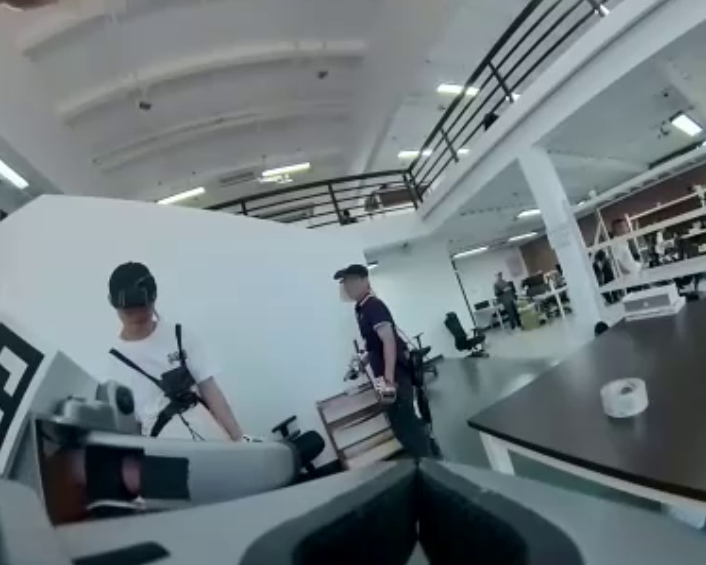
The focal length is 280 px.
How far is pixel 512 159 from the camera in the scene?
2933 mm

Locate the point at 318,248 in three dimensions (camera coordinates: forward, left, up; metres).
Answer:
(3.014, 0.360, 0.349)

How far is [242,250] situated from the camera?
9.068ft

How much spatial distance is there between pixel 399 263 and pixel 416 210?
1340mm

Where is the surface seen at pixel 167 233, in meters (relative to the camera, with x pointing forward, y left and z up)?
(2.582, 1.742, 0.488)

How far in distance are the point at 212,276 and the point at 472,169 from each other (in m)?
3.367

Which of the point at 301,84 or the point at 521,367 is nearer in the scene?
the point at 521,367

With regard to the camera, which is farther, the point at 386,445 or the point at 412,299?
the point at 412,299

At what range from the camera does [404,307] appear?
19.399ft

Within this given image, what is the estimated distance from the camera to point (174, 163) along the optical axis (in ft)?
21.619

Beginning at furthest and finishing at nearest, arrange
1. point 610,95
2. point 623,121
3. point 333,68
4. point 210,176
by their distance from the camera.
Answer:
1. point 210,176
2. point 333,68
3. point 623,121
4. point 610,95

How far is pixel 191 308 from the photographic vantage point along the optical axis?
247.6 centimetres

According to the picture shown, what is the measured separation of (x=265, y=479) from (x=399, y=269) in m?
6.077

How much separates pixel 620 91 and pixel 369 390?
12.181ft

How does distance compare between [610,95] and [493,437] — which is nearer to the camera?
[493,437]

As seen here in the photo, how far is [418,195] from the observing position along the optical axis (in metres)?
5.418

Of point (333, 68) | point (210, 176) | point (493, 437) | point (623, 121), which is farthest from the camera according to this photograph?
point (210, 176)

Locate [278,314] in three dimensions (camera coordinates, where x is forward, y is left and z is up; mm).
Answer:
(2707, 702, -290)

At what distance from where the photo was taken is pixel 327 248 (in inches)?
119.88

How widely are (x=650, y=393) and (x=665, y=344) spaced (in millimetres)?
371

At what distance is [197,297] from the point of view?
251.5 centimetres

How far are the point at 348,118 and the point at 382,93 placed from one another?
5.449ft

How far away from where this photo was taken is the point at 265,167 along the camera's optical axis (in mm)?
7505
